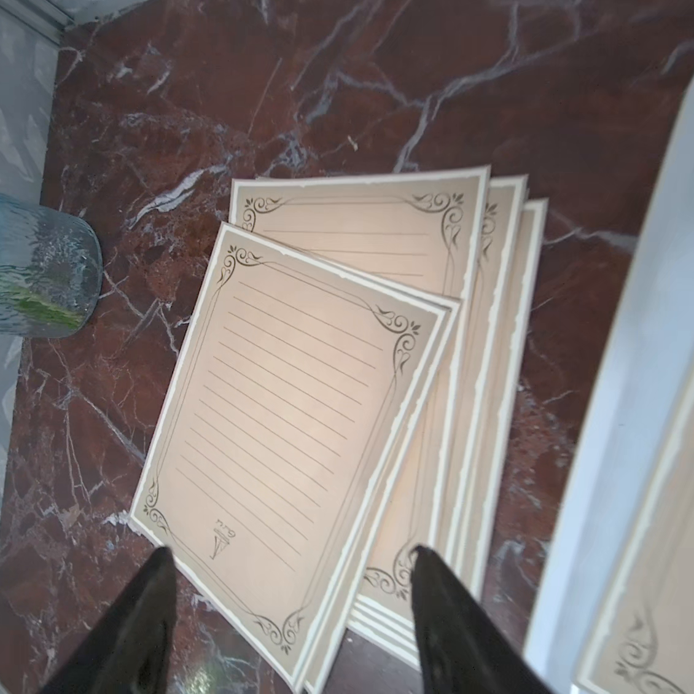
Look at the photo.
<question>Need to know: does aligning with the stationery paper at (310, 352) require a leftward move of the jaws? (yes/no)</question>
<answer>No.</answer>
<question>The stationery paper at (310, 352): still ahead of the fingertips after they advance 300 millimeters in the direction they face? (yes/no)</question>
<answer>No.</answer>
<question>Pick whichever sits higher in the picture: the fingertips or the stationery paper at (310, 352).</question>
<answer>The stationery paper at (310, 352).</answer>
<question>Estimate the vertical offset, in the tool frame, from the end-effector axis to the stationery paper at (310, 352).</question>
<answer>Down: 56 millimeters.</answer>
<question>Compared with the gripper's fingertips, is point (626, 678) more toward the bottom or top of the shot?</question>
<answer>Bottom.</answer>
